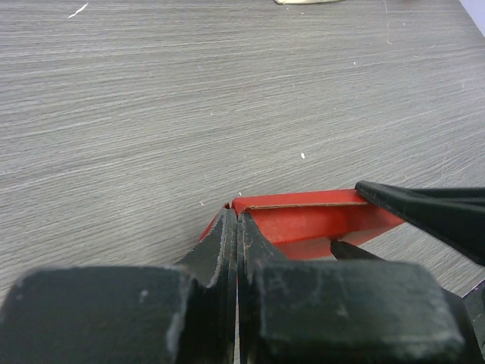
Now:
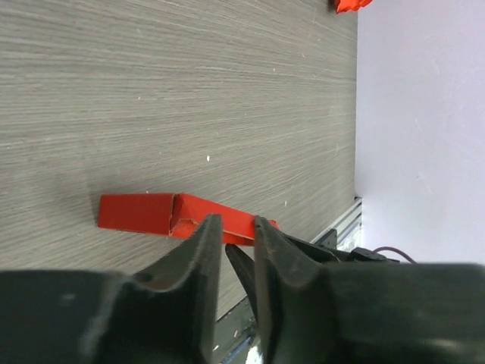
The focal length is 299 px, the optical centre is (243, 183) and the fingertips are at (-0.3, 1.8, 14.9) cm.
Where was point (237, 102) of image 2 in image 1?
[320, 99]
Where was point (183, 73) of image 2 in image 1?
[250, 87]
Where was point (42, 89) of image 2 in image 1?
[130, 121]
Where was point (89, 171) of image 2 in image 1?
[177, 178]
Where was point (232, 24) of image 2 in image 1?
[288, 39]
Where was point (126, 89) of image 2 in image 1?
[197, 109]
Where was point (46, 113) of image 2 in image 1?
[135, 138]
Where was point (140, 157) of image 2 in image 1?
[225, 162]
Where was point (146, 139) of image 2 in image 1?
[227, 145]
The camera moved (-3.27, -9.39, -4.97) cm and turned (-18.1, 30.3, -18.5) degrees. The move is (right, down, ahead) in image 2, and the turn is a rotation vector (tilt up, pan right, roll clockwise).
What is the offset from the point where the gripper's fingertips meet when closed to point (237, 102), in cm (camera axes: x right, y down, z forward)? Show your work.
Same point in image 1: (320, 99)
Lens distortion: small
Corrected for the turn = (320, 99) rotated by (18.1, -30.3, 18.5) degrees = (202, -7)
Parallax in y = -7 - 102 = -109 px
Pixels from centre = -7 - 183 = -190 px
Depth = (focal length * move down - pixels from centre * move ahead) / parallax = (299 * (-9.39) - (-190) * (-4.97)) / (-109) = (-2807.61 - 944.3) / (-109) = -3751.91 / (-109) = 34.4 cm
Right of the camera = (x - centre x) * depth / focal length = (237 - 243) * 34.4 / 299 = -0.7 cm
Down from the camera = (y - centre y) * depth / focal length = (102 - 183) * 34.4 / 299 = -9.3 cm
Offset = (right, down, depth) - fingertips = (-0.7, -9.3, 34.4) - (-0.3, 1.8, 14.9) = (-0.4, -11.1, 19.5) cm
Between the fingers? no
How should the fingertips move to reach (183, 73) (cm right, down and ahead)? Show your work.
Same point in image 1: (250, 87)
Lens distortion: small
Corrected for the turn = (250, 87) rotated by (18.1, -30.3, 18.5) degrees = (126, -75)
Parallax in y = -75 - 73 = -148 px
Pixels from centre = -75 - 183 = -258 px
Depth = (focal length * move down - pixels from centre * move ahead) / parallax = (299 * (-9.39) - (-258) * (-4.97)) / (-148) = (-2807.61 - 1282.26) / (-148) = -4089.87 / (-148) = 27.6 cm
Right of the camera = (x - centre x) * depth / focal length = (183 - 243) * 27.6 / 299 = -5.5 cm
Down from the camera = (y - centre y) * depth / focal length = (73 - 183) * 27.6 / 299 = -10.2 cm
Offset = (right, down, depth) - fingertips = (-5.5, -10.2, 27.6) - (-0.3, 1.8, 14.9) = (-5.2, -12.0, 12.7) cm
Between the fingers? no
